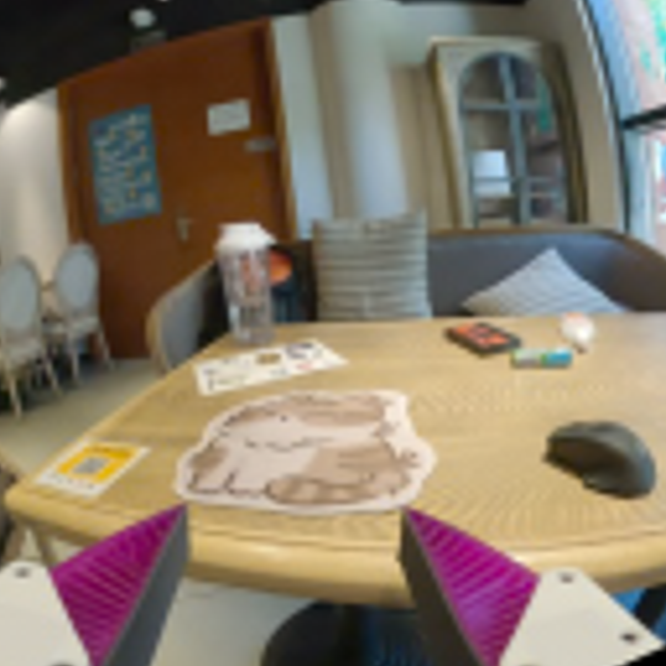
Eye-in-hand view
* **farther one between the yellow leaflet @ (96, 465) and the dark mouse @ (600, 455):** The yellow leaflet
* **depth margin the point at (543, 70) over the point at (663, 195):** 0.48 meters
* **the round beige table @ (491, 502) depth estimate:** 0.33 meters
